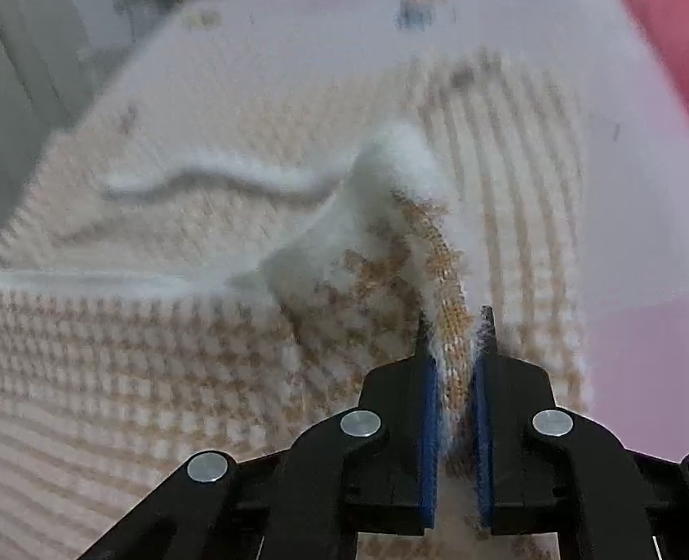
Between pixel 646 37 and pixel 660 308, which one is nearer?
pixel 660 308

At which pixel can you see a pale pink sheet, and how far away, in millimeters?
(663,361), 180 millimeters

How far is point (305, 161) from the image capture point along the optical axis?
11.04 inches

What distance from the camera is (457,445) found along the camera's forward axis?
0.316 ft

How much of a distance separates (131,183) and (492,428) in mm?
294

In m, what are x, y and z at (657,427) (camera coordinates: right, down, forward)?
(0.119, 0.063, 0.167)

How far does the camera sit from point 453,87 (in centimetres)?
28.6

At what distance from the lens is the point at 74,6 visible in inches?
51.11

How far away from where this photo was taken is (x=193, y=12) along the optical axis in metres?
0.601

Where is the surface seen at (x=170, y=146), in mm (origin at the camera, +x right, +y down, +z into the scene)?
(-129, -90, 342)

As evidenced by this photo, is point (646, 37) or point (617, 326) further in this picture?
point (646, 37)

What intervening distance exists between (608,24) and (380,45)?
0.200m

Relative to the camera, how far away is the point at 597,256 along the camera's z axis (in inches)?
8.54

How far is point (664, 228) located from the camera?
8.40 inches

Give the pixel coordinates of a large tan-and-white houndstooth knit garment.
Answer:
(124, 361)

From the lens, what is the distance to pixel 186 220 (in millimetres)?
280

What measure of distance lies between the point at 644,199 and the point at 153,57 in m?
0.552

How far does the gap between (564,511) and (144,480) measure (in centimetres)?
14.2
